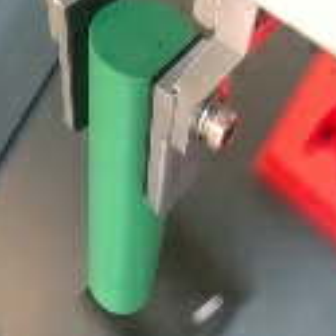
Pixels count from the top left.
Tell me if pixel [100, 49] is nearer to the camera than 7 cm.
No.

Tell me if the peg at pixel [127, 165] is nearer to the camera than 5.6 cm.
No.

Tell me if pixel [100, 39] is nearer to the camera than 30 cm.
Yes.

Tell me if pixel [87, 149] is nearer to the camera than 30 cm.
No.

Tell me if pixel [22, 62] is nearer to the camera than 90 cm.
Yes.

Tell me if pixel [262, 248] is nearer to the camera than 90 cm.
Yes.

